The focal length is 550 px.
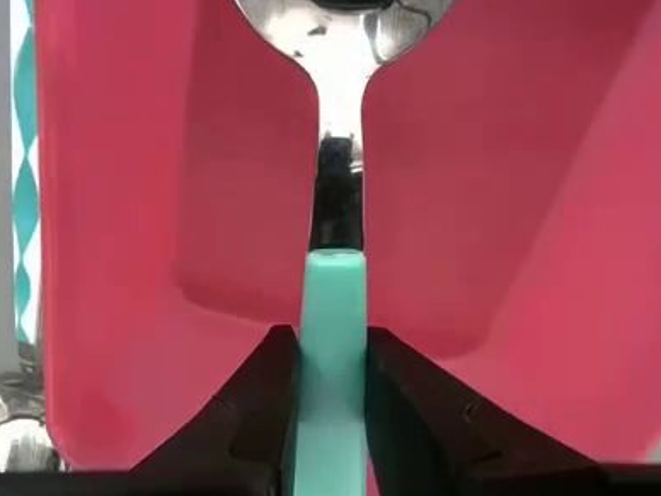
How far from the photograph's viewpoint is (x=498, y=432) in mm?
69

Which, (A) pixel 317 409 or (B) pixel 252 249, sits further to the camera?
(B) pixel 252 249

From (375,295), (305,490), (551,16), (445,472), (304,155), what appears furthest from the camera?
(375,295)

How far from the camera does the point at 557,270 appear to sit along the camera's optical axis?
0.163 meters

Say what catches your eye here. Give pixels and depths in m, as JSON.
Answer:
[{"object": "teal-handled spoon", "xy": [333, 181], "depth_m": 0.100}, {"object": "red bin", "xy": [564, 181], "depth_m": 0.158}]

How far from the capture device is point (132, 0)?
13.7cm

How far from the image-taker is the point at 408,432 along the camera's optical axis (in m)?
0.079

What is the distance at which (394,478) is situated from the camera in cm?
8.5

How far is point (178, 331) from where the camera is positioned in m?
0.185

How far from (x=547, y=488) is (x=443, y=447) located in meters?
0.020

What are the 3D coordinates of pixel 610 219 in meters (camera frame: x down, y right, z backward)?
(-0.007, 0.069, -0.143)

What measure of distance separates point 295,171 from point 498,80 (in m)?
0.059

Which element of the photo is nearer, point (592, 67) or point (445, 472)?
point (445, 472)

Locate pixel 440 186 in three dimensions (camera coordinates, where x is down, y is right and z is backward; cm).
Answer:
(-1.7, 3.1, -16.2)

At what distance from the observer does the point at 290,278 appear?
0.588ft

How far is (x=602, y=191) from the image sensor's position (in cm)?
14.6

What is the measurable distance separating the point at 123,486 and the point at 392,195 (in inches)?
5.42

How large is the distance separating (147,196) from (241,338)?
0.058m
